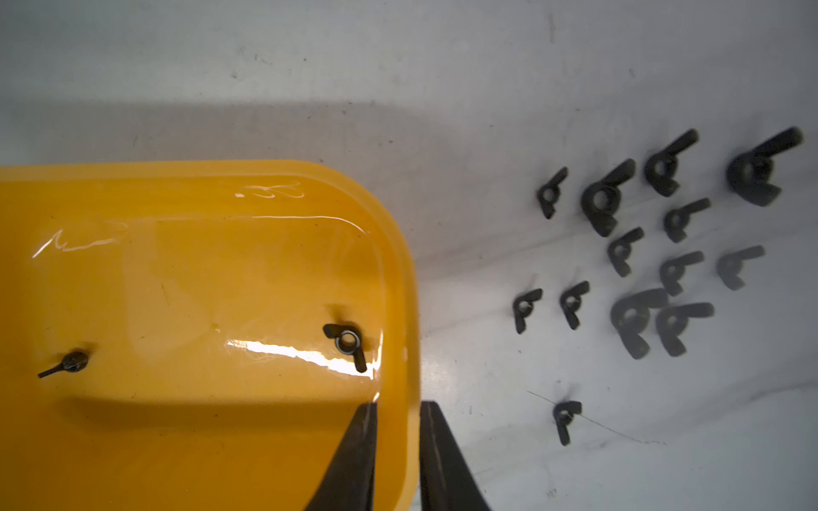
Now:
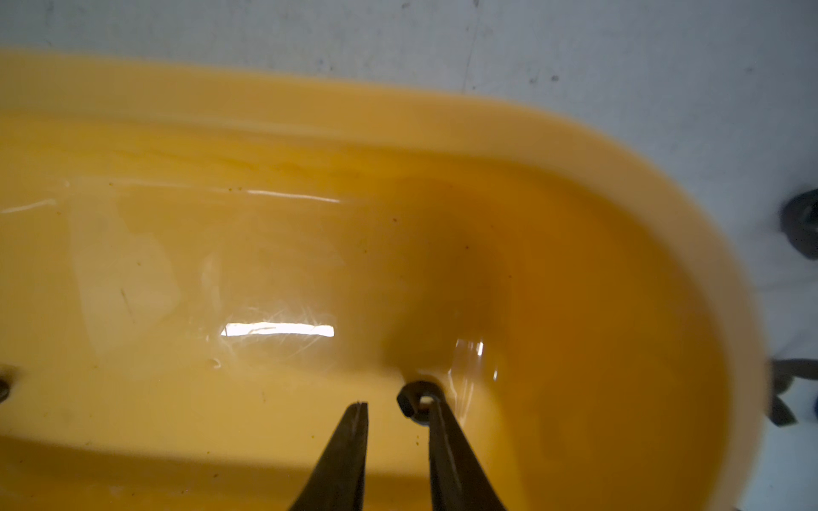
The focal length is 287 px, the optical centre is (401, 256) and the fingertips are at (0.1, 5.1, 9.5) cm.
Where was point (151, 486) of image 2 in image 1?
[173, 428]
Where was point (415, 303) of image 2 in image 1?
[333, 274]
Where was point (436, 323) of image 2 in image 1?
[347, 286]
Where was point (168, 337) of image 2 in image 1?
[187, 314]
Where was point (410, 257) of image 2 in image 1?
[327, 246]
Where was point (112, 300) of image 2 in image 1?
[155, 293]
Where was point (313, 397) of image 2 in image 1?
[278, 346]
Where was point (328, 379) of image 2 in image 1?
[286, 332]
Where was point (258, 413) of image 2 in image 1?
[243, 362]
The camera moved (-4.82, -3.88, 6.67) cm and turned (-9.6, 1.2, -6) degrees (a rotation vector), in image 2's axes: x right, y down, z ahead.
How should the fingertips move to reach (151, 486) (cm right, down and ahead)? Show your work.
Match in image 1: (173, 428)
Lens distortion: small
Without the rotation = (173, 428) rotated by (9.6, -1.2, 6) degrees = (167, 348)
Parallax in y = 348 - 486 = -138 px
Pixels from centre = 348 - 256 = 92 px
Depth = (focal length * move down - pixels from centre * move ahead) / parallax = (287 * (-3.88) - 92 * 6.67) / (-138) = (-1113.56 - 613.64) / (-138) = -1727.2 / (-138) = 12.5 cm
Right of the camera: about -10.9 cm
Down from the camera: about 9.4 cm
From the fingertips = (right, down, depth) - fingertips = (-10.9, 9.4, 12.5) - (0.1, 5.1, 9.5) = (-11.0, 4.3, 3.0) cm
Between the fingers? no
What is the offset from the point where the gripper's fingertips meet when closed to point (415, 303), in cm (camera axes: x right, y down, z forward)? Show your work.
Match in image 1: (333, 274)
Lens distortion: small
Without the rotation = (333, 274) rotated by (9.6, -1.2, 6) degrees = (327, 218)
Parallax in x = 327 - 415 = -88 px
Pixels from centre = 327 - 401 = -74 px
Depth = (focal length * move right - pixels from centre * move ahead) / parallax = (287 * (-4.82) - (-74) * 6.67) / (-88) = (-1383.34 - (-493.58)) / (-88) = -889.76 / (-88) = 10.1 cm
Right of the camera = (x - centre x) * depth / focal length = (415 - 401) * 10.1 / 287 = 0.5 cm
Down from the camera = (y - centre y) * depth / focal length = (303 - 256) * 10.1 / 287 = 1.7 cm
From the fingertips = (right, down, depth) - fingertips = (0.5, 1.7, 10.1) - (0.1, 5.1, 9.5) = (0.4, -3.4, 0.6) cm
Between the fingers? no
